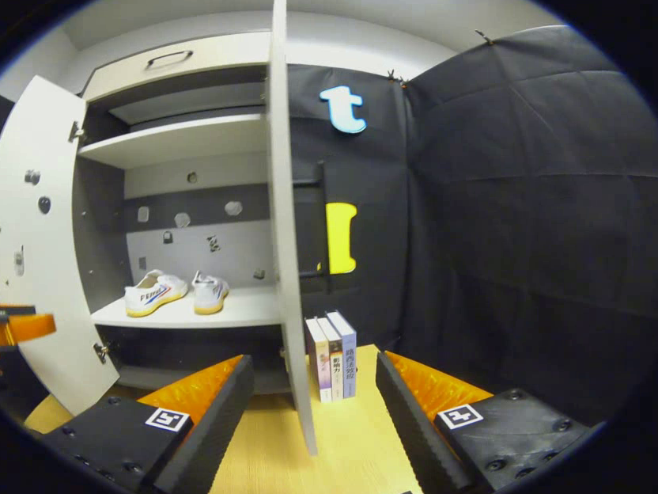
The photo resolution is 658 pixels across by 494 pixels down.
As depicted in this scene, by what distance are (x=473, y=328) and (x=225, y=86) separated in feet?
3.750

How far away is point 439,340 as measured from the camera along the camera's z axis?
90.4 cm

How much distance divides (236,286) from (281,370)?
0.287 metres

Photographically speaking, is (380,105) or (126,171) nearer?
(126,171)

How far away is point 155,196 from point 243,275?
0.393m

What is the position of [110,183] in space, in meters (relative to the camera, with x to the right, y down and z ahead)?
(-0.620, -0.207, 0.493)

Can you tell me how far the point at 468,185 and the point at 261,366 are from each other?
91.5 centimetres

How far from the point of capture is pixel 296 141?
89.6cm

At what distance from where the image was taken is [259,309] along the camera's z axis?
50.7 centimetres

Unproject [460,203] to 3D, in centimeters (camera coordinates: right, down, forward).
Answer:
(47.8, -17.7, 81.3)

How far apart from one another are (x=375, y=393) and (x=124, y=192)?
1020 mm

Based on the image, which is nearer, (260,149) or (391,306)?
(260,149)

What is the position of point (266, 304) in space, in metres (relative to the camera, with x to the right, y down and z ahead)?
(-0.137, 0.145, 0.537)

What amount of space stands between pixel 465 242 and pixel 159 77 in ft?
3.502

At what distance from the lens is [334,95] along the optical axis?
0.919m

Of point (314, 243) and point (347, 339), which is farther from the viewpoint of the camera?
point (314, 243)

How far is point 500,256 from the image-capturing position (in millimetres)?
662

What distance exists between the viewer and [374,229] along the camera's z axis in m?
1.028

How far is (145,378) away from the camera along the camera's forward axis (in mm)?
427

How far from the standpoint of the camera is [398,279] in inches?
42.97

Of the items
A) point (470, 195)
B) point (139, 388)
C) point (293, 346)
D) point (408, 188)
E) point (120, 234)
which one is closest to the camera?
point (293, 346)

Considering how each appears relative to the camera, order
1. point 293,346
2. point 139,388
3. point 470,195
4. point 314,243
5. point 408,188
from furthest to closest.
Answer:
point 408,188, point 314,243, point 470,195, point 139,388, point 293,346

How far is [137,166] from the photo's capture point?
572 millimetres
